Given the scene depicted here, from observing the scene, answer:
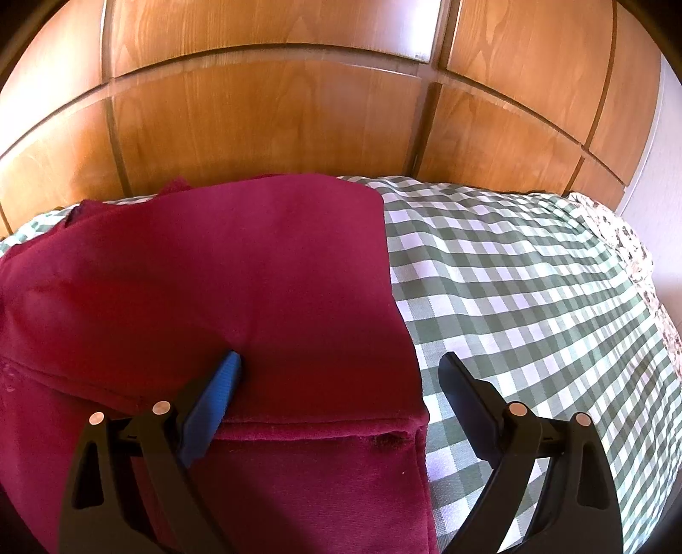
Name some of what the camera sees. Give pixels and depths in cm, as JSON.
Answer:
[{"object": "garment", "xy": [221, 273], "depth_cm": 12.9}, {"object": "checked cloth", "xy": [532, 277], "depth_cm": 19.5}]

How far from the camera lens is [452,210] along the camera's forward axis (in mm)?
243

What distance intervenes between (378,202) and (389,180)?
0.413 feet

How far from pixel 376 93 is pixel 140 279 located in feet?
1.026

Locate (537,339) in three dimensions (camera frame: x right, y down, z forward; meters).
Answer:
(0.140, 0.039, 0.150)

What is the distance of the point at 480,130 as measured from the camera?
0.995 ft

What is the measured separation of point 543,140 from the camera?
31.0cm

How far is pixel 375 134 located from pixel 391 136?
0.022 meters

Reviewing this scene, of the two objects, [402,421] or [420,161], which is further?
[420,161]

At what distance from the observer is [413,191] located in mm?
262

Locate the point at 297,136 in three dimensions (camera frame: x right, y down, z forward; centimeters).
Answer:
(-5.7, -18.6, 29.0)

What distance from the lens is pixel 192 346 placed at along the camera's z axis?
4.06 inches

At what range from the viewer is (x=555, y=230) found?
0.274m

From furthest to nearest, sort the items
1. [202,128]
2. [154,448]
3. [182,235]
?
1. [202,128]
2. [182,235]
3. [154,448]

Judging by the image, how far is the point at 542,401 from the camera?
11.7 cm

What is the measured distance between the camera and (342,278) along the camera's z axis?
0.133 m

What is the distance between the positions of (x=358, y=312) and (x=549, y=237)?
0.963 ft

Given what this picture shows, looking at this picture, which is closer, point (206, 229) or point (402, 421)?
point (402, 421)
